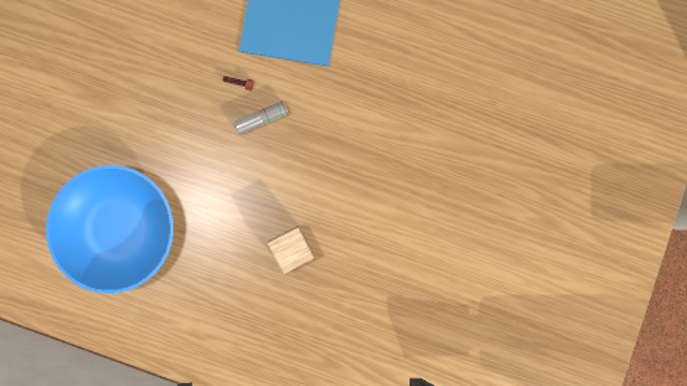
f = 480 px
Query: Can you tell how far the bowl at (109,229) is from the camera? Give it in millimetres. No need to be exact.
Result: 438
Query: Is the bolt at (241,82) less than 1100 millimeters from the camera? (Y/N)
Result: Y
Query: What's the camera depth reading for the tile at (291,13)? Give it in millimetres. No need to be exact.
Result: 457
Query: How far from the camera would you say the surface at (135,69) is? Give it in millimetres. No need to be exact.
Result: 447
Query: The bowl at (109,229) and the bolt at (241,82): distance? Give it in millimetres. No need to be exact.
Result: 188
